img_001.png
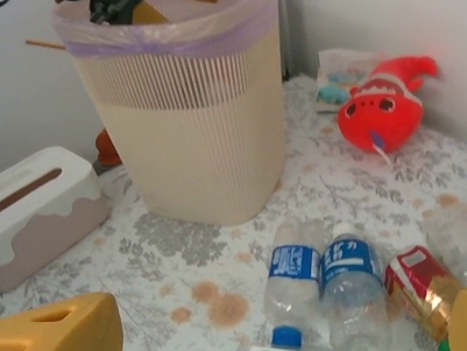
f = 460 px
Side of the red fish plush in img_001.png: right.
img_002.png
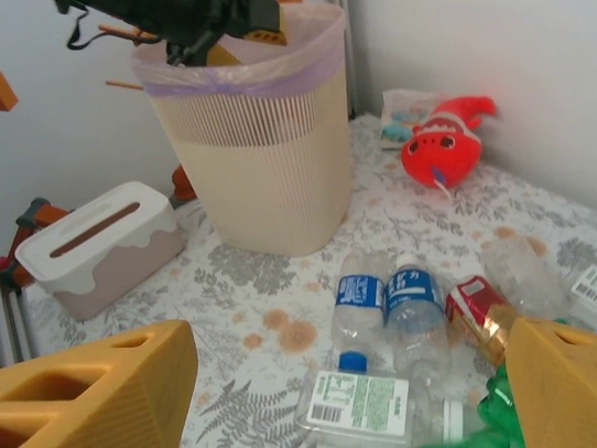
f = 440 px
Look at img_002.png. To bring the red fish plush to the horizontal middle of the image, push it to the left.
